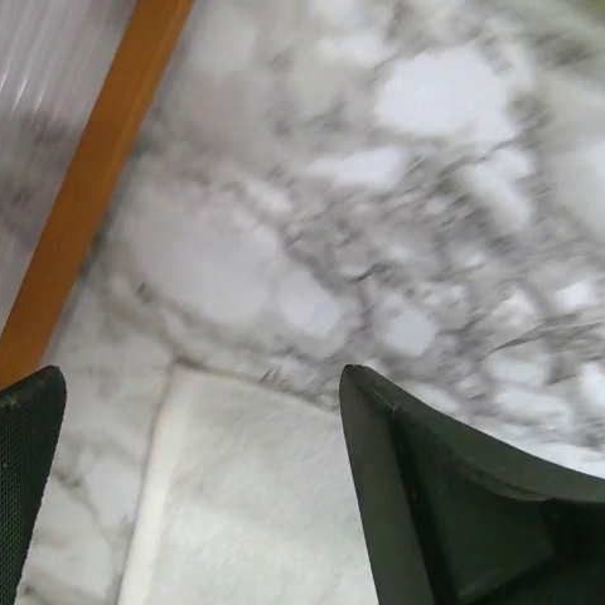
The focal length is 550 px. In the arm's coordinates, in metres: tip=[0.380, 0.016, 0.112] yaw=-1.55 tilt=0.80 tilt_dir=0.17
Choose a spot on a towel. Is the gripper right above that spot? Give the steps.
Towel: at (247, 528)
Where the gripper would land: (241, 331)
Offset right in the picture ~ 0.003 m
Offset up in the picture ~ -0.094 m
Picture right, in the arm's axes = (cos(yaw), sin(yaw)) = (cos(-1.55), sin(-1.55)) = (0.021, -1.000)
Picture up, in the arm's axes = (-sin(yaw), cos(yaw)) = (1.000, 0.021)
Move = offset right * picture right + offset up * picture up = 0.003 * (0.021, -1.000) + (-0.094) * (1.000, 0.021) = (-0.094, -0.005) m
New position = tip + move = (0.380, 0.016) + (-0.094, -0.005) = (0.286, 0.011) m
Length of the move = sqrt((-0.094)**2 + (-0.005)**2) = 0.094 m
Lined up (within 0.02 m)? 0.094 >= 0.02, so no
